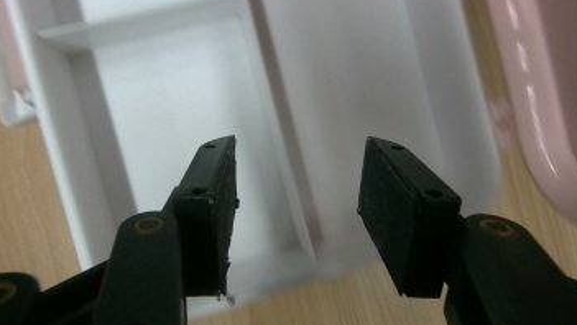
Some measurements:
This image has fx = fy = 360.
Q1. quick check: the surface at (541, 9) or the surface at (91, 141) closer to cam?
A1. surface at (91, 141)

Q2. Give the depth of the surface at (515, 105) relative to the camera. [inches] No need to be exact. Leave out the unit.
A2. 11

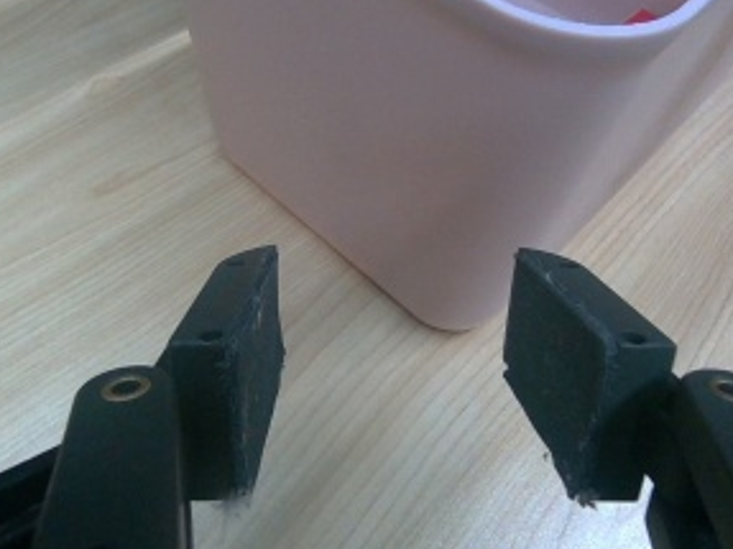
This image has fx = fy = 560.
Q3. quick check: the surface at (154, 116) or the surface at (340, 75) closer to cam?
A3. surface at (340, 75)

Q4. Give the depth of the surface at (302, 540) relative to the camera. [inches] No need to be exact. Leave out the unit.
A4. 6

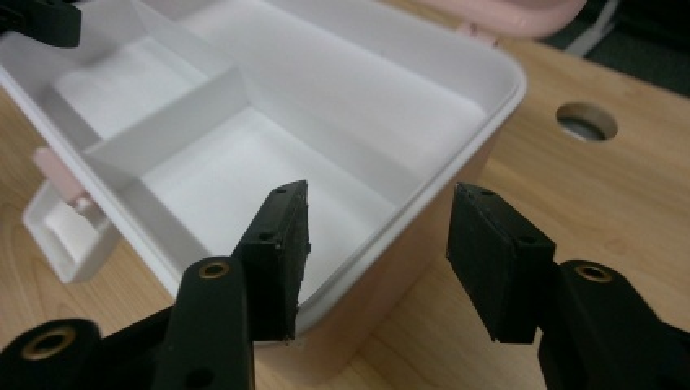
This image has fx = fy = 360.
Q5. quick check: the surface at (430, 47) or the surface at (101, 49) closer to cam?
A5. surface at (430, 47)

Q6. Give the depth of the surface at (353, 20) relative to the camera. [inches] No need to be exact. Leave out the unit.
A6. 8

